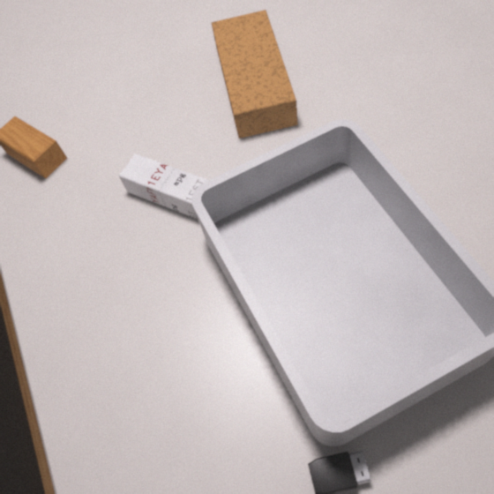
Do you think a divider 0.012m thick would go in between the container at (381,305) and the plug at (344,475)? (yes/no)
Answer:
no
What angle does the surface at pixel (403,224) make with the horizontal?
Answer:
about 90°
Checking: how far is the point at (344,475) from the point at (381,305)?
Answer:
about 0.122m
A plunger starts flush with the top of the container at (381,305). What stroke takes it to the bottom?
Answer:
about 0.046m
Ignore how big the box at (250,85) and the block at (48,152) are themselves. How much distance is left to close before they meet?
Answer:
about 0.165m
